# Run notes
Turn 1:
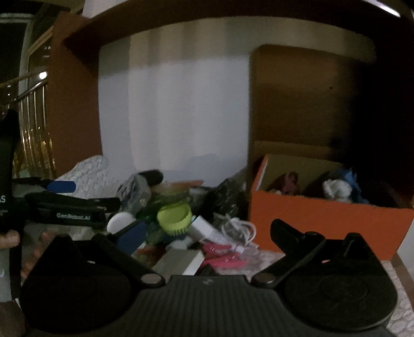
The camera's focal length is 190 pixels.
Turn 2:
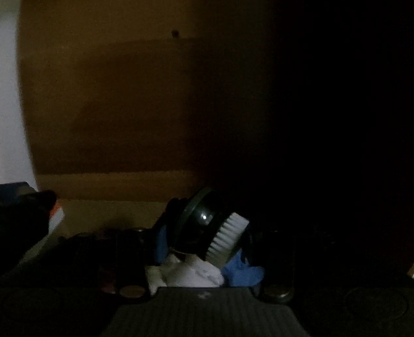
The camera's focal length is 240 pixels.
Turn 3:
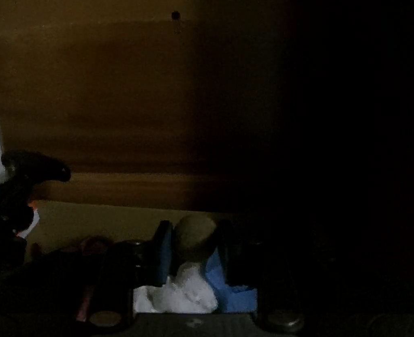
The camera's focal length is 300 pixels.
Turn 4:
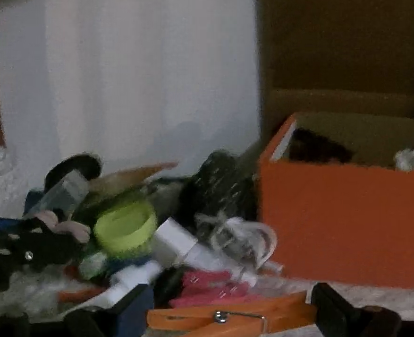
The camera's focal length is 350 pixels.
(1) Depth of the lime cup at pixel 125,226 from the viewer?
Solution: 0.294 m, roughly.
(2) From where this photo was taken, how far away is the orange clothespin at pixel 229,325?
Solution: Roughly 0.114 m.
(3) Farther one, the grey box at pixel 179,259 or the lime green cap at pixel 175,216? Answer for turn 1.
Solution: That's the lime green cap.
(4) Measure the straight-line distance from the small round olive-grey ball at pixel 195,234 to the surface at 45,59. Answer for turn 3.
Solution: Close to 0.198 m.
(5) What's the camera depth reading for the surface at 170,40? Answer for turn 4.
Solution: Roughly 0.464 m from the viewpoint.
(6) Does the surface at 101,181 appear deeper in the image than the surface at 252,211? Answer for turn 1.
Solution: Yes
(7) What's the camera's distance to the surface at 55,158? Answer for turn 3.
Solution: I'd say 0.249 m.
